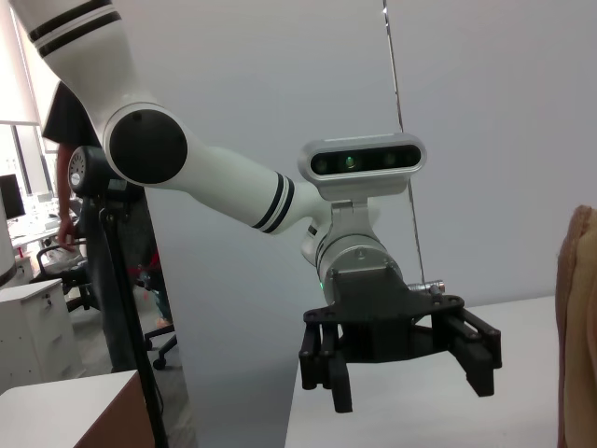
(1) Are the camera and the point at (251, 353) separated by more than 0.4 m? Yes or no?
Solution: Yes.
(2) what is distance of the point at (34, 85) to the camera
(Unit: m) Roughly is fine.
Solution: About 4.67 m.
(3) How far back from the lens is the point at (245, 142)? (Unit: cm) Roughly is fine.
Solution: About 84 cm.
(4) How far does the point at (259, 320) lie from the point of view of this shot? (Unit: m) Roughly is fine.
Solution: About 0.87 m.
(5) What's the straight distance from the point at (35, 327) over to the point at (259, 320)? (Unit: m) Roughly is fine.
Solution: About 2.23 m.
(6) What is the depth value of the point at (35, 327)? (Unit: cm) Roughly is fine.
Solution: About 272 cm.
